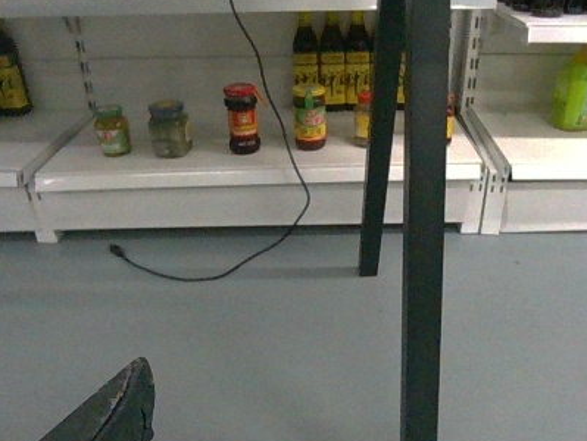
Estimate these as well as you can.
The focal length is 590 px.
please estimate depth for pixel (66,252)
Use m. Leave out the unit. 1.25
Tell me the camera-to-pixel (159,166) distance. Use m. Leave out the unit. 1.21
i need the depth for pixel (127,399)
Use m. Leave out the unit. 0.09
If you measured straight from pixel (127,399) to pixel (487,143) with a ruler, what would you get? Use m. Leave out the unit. 1.28
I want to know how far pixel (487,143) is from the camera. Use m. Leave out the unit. 1.27
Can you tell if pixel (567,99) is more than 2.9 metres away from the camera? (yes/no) no
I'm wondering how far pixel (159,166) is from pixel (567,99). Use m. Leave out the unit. 0.88
